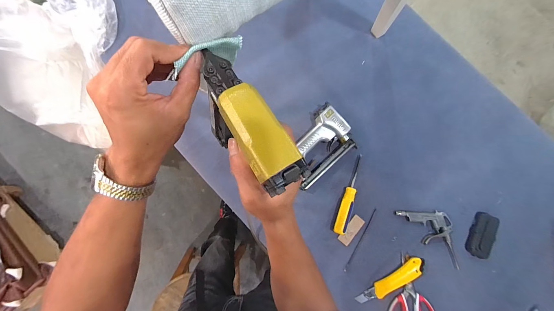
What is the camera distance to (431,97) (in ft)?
2.227

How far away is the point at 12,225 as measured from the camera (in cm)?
112.9

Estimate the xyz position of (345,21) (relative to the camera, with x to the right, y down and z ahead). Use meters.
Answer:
(0.196, -0.381, 0.683)

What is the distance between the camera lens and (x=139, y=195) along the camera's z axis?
0.812ft

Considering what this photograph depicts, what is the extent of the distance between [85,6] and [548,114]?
7.389 feet

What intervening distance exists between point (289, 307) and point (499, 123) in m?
0.726

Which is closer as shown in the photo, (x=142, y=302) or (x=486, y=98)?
(x=486, y=98)

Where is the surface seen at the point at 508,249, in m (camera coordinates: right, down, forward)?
(0.561, 0.228, 0.582)

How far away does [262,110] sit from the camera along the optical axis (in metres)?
0.210

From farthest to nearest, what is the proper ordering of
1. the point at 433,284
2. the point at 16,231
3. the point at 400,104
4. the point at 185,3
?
1. the point at 16,231
2. the point at 400,104
3. the point at 433,284
4. the point at 185,3

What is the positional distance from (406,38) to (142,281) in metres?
1.535

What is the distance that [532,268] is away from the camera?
1.900 ft

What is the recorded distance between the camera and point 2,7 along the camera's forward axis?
784 millimetres

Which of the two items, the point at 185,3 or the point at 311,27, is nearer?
the point at 185,3

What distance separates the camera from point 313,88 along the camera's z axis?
2.150ft

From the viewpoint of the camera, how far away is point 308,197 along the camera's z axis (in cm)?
59.7

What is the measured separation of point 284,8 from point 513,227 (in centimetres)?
82.0

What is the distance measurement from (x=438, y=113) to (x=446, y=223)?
29.7 centimetres

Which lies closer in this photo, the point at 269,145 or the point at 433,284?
the point at 269,145

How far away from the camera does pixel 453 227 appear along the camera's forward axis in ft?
1.927

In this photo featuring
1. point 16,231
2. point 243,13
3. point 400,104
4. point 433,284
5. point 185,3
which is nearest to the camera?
point 185,3

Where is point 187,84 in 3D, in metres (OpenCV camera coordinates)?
(-0.084, -0.067, 0.226)

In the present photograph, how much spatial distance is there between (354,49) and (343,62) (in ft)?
0.168
